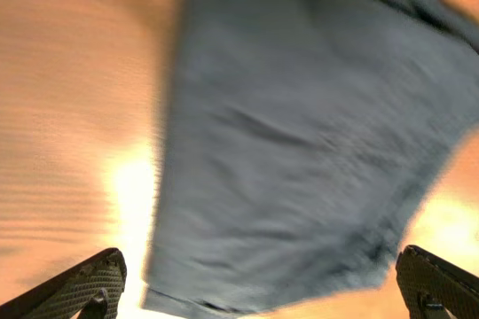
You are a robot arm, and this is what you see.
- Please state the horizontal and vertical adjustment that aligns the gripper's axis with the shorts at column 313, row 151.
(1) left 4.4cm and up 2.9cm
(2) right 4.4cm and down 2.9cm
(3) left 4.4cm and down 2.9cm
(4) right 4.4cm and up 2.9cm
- (2) right 4.4cm and down 2.9cm
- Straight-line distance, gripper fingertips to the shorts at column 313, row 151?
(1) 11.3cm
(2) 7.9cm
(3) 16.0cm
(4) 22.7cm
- (3) 16.0cm
